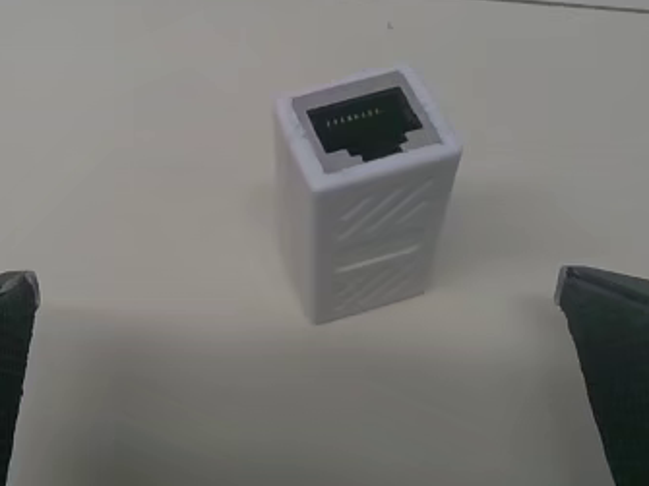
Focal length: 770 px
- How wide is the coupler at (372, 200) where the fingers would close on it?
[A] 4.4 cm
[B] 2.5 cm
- [B] 2.5 cm
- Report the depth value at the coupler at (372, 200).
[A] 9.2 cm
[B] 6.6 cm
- [A] 9.2 cm
